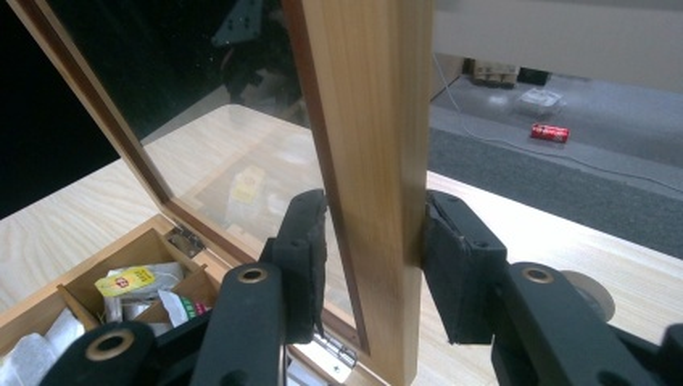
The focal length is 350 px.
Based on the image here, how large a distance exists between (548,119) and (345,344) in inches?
70.82

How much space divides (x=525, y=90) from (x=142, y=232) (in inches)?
78.06

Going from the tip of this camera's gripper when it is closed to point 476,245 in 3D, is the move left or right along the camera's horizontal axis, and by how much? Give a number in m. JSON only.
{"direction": "right", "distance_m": 0.020}

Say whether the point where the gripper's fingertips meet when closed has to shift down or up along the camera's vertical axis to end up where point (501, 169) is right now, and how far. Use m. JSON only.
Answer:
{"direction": "up", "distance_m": 0.100}

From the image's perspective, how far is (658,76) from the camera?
1.15 meters

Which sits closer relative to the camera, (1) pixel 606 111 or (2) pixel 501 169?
(2) pixel 501 169

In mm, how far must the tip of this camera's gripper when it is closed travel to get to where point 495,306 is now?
49

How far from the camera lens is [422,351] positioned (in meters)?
0.26

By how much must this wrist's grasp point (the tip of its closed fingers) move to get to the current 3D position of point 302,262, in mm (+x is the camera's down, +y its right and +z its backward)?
(8, -17, 40)

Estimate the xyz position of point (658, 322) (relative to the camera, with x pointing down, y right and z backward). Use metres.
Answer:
(0.096, 0.235, -0.258)

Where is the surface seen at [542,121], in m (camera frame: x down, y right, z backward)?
(-0.336, 0.942, -1.633)

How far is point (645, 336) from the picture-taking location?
251 mm

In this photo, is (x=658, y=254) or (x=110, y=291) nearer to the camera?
(x=110, y=291)

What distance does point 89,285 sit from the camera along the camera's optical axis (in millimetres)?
248

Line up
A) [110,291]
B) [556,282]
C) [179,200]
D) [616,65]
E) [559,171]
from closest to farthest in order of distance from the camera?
[556,282] → [110,291] → [179,200] → [616,65] → [559,171]

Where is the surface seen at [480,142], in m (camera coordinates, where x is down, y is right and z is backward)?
(-0.224, 0.617, -1.543)

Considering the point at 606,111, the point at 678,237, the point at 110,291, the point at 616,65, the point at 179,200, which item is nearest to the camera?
the point at 110,291

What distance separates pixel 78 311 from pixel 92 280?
31 mm

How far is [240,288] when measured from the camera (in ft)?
0.21

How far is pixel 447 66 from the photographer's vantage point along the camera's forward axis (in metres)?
1.79

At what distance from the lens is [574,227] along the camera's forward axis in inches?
13.07

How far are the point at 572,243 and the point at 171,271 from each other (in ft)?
1.12

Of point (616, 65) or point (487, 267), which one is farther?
point (616, 65)

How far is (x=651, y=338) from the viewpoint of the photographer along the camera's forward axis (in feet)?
0.82

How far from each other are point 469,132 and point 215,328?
5.559 ft

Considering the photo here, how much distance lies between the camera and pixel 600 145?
1463 mm

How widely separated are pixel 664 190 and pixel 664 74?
0.41 metres
